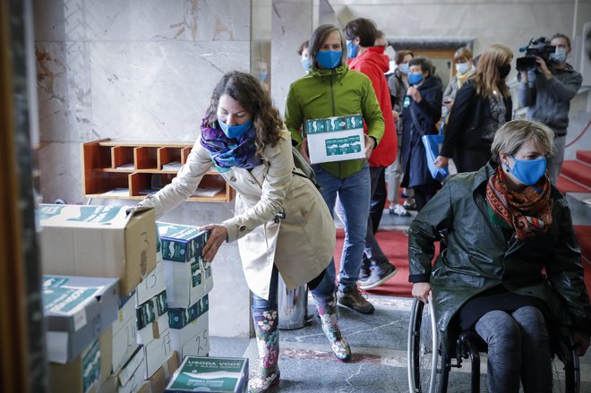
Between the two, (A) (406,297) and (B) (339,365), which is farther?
(A) (406,297)

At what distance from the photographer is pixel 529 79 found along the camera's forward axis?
4.46m

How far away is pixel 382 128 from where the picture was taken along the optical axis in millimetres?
3189

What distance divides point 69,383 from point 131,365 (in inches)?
14.2

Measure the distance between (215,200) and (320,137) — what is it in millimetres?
618

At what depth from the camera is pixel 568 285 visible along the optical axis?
7.04 ft

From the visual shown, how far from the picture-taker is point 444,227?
2.29 m

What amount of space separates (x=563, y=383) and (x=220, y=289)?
1.72 m

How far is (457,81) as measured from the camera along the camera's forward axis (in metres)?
6.47

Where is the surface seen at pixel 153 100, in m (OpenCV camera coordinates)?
(-0.72, -0.48, 3.02)

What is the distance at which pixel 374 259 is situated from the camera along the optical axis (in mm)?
3928

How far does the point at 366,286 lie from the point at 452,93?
368cm

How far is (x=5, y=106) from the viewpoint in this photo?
32.8 inches

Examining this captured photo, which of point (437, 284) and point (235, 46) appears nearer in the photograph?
point (437, 284)

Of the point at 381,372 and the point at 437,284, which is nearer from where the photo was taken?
the point at 437,284

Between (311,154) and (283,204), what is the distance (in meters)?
0.71

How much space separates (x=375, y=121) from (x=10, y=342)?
2.54 metres

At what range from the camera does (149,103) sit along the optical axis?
9.91ft

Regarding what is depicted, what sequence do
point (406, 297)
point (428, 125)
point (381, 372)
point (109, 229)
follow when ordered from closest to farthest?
point (109, 229)
point (381, 372)
point (406, 297)
point (428, 125)

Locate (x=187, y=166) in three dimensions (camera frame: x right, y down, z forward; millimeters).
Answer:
(-425, -120, 2350)

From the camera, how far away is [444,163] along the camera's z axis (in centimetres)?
411

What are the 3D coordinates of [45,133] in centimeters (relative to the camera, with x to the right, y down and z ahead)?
(-129, -32, 307)

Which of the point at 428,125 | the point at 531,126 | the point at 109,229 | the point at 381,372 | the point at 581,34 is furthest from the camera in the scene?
the point at 581,34
